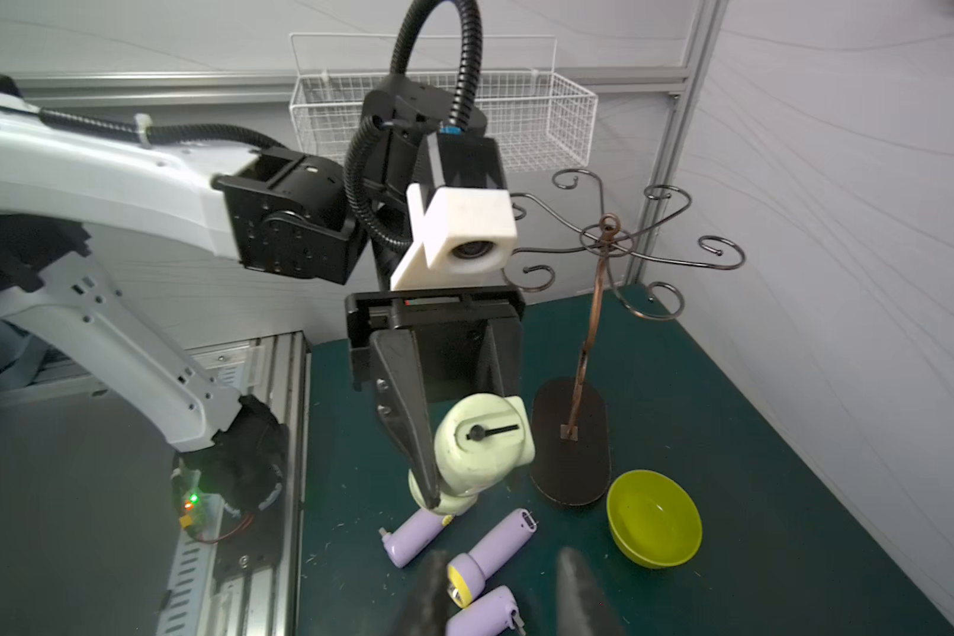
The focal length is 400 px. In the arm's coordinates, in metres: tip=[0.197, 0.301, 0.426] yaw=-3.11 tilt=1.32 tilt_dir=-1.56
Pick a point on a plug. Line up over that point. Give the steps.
Plug: at (484, 432)
Spot straight below the gripper: below the picture
Gap right in the picture ~ -0.003 m
Gap up in the picture ~ 0.064 m
Picture right, in the arm's axes = (cos(yaw), sin(yaw)) = (cos(-3.11), sin(-3.11)) = (-1.000, -0.032)
Picture up, in the arm's axes = (-sin(yaw), cos(yaw)) = (0.032, -1.000)
Move = gap right * picture right + gap up * picture up = -0.003 * (-1.000, -0.032) + 0.064 * (0.032, -1.000) = (0.005, -0.064) m
New position = tip + move = (0.197, 0.301) + (0.005, -0.064) = (0.202, 0.237) m
Length of the move = sqrt(0.005**2 + (-0.064)**2) = 0.064 m
Lined up to begin with (within 0.02 m)? 0.064 >= 0.02, so no
